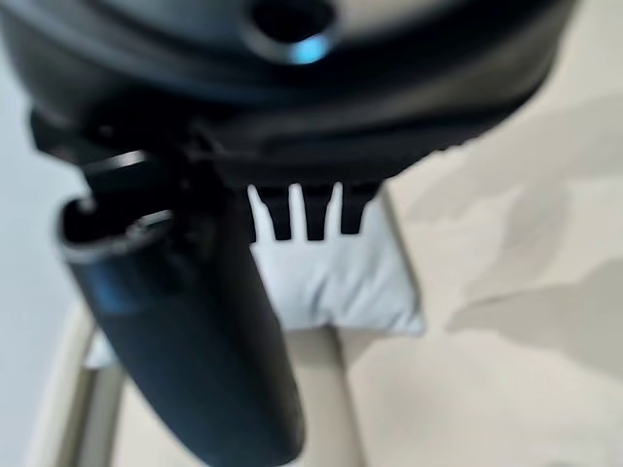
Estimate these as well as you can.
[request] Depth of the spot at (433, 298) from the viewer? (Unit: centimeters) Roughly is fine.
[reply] 33 cm
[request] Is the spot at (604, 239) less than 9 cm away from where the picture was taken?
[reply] no
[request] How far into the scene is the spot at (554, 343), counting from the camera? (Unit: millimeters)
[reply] 224 mm
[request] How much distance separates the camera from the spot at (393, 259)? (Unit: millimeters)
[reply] 345 mm
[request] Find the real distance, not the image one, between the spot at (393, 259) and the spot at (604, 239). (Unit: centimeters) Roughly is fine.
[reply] 18 cm
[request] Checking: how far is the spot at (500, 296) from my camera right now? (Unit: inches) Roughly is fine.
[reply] 10 in
